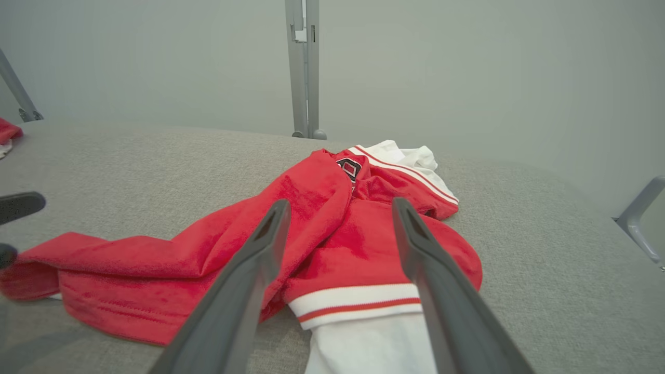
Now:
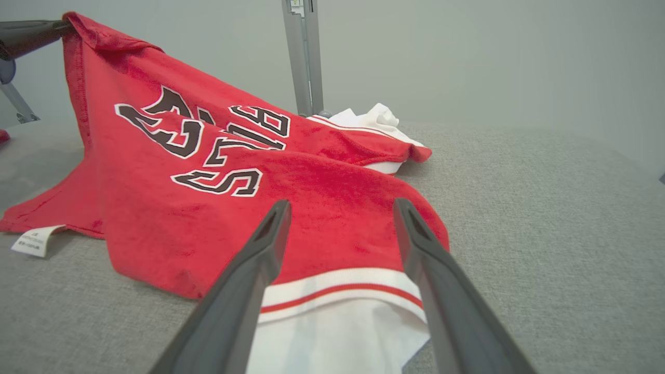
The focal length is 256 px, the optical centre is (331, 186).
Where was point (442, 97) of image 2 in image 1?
[426, 125]
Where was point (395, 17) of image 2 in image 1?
[387, 52]
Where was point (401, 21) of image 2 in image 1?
[392, 56]
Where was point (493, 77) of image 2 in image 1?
[472, 111]
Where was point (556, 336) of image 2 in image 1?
hidden
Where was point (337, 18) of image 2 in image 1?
[336, 49]
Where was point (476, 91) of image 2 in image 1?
[456, 122]
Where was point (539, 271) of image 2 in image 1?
[482, 279]
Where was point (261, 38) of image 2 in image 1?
[266, 59]
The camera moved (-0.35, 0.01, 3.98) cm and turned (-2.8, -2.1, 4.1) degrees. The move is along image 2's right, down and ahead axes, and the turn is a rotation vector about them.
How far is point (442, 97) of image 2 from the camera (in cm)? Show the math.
Same point in image 1: (426, 125)
Lens distortion: small
Corrected for the turn = (426, 125) rotated by (2.8, 2.1, -4.1) degrees = (433, 103)
Parallax in x = 433 − 442 = -9 px, too small to triangulate
Depth ≈ 49.8 cm
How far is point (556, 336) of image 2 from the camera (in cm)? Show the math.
Same point in image 1: hidden, so can't triangulate
Depth ≈ 14.1 cm
